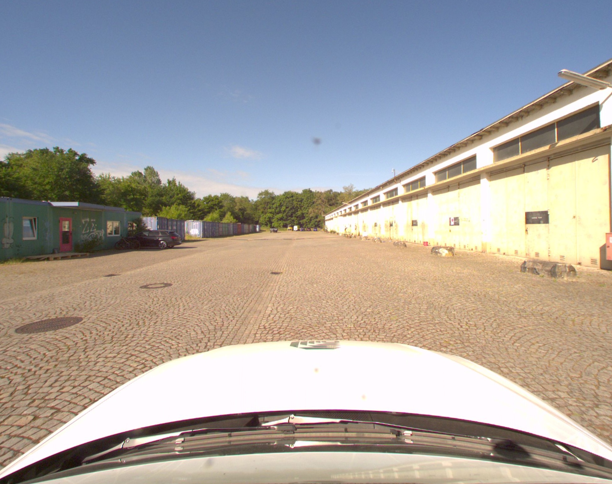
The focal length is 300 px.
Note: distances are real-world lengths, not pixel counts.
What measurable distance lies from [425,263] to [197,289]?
8022 millimetres

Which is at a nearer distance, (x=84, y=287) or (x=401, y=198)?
(x=84, y=287)

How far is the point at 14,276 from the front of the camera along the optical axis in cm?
1052

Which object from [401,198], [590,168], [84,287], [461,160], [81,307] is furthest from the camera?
[401,198]

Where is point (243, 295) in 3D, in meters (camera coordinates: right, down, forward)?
(-1.45, 1.21, 7.15)

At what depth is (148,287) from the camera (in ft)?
26.1

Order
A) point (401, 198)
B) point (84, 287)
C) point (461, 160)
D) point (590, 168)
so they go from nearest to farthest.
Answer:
point (84, 287) → point (590, 168) → point (461, 160) → point (401, 198)

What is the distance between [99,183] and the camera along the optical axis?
5316 centimetres

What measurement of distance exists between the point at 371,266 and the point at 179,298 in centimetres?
681

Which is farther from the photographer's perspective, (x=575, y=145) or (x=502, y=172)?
(x=502, y=172)

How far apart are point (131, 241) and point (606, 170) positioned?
82.2 feet

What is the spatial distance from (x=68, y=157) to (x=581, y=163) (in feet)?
193

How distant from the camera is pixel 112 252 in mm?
20088

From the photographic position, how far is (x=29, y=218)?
16.1 metres

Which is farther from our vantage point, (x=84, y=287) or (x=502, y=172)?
(x=502, y=172)

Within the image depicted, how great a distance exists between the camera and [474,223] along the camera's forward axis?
1503cm

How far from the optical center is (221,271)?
10.6 meters

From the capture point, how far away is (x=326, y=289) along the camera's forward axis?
7.50 metres

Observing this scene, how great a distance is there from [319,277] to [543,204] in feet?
28.3

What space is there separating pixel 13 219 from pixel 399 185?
82.6 ft

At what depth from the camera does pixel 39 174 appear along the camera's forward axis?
4297 centimetres

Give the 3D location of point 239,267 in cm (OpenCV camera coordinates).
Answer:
(-254, 96, 1175)

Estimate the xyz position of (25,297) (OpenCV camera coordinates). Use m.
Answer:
(-6.77, 1.30, 7.51)
